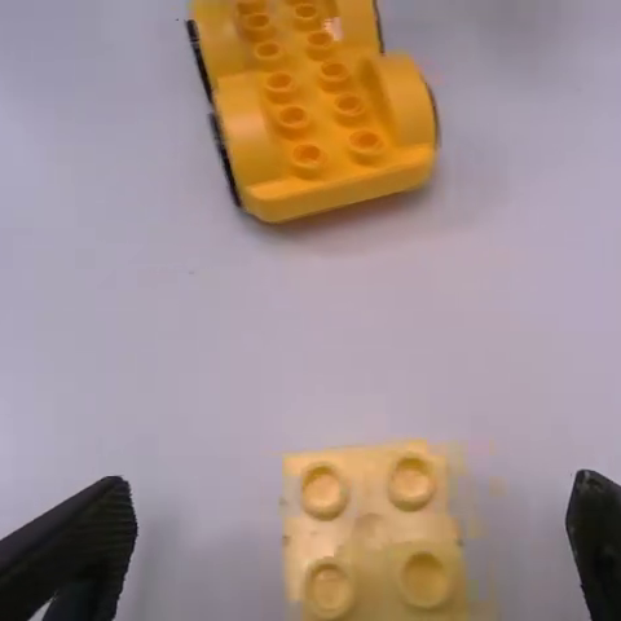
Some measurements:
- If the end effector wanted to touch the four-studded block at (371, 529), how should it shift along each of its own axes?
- 4 mm to the right, then 1 mm down, then 5 mm back
